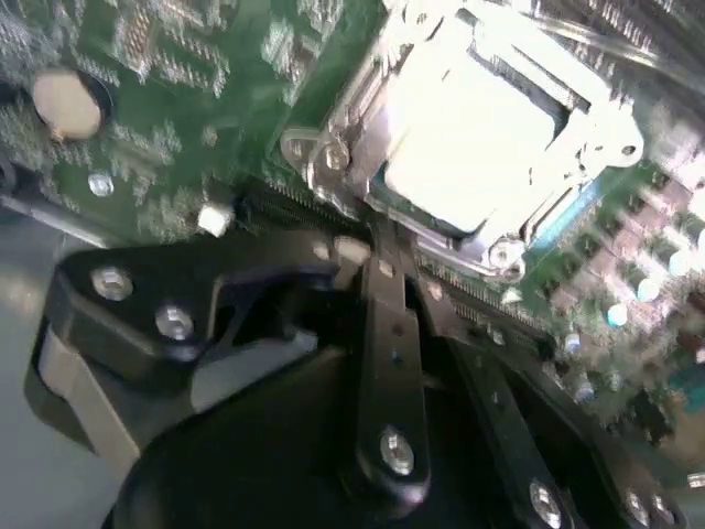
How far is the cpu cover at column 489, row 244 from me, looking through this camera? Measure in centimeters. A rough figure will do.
Approx. 16 cm.
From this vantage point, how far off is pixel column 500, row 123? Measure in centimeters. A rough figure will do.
Approx. 13 cm.
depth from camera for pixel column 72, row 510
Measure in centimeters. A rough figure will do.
Approx. 22 cm.
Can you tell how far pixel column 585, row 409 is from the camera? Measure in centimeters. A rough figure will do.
Approx. 21 cm.
